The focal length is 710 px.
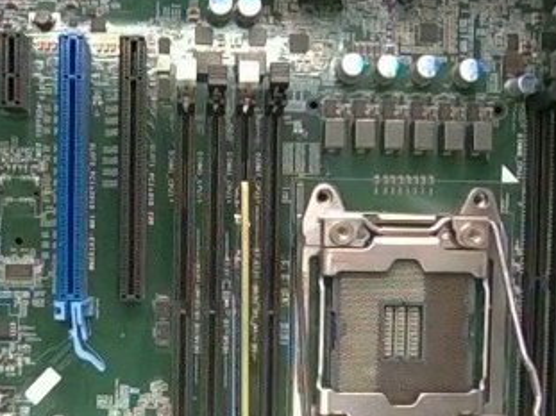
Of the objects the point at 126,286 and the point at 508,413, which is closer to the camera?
the point at 126,286

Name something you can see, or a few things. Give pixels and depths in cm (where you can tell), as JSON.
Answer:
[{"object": "open processor socket", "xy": [399, 313], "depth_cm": 25.3}, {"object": "ram", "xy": [247, 340]}]

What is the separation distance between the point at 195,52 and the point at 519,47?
11.6 cm

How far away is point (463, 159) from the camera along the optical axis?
261mm

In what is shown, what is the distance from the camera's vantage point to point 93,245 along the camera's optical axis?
0.794 feet

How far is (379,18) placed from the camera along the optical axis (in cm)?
25.9

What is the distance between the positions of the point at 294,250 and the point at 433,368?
2.57 inches

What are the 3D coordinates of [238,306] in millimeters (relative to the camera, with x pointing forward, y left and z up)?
(246, 14, -35)

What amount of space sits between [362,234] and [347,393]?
2.21 inches

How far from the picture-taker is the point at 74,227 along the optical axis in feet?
0.77

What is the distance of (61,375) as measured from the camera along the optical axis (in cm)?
23.9

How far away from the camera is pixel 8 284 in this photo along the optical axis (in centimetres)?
23.8

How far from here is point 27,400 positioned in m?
0.24

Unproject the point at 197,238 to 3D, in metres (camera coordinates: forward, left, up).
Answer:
(0.245, 0.028, -0.011)

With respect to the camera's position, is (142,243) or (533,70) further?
(533,70)

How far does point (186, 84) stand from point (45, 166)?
5.7 centimetres

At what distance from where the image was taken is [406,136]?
0.844 ft
